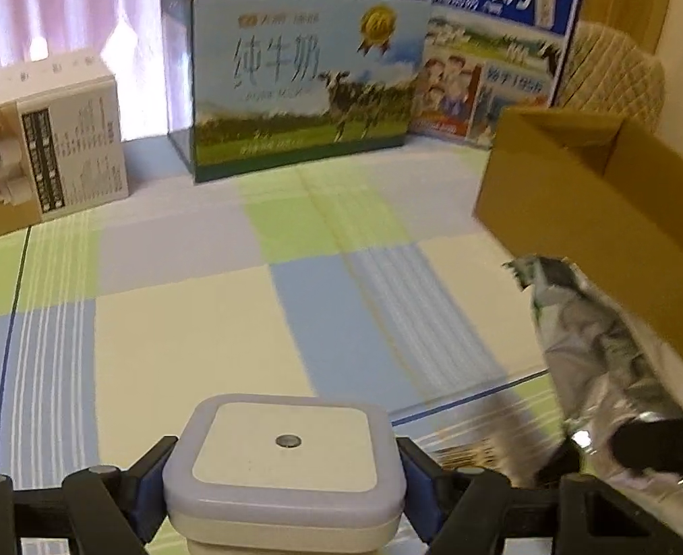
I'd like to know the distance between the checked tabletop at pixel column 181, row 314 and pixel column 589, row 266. Roughly 332 millimeters
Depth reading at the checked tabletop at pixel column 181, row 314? Roughly 367 millimeters
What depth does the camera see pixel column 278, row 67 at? Roughly 469 millimeters
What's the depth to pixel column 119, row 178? Roughly 457 millimeters
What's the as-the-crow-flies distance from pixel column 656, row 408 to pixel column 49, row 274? Roughly 435 millimeters
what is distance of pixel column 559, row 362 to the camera Roughly 206 millimeters
